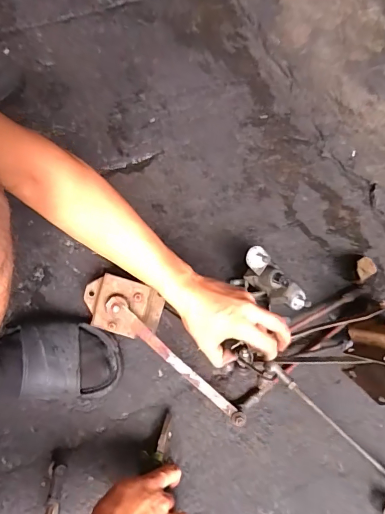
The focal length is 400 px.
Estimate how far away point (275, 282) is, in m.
0.589
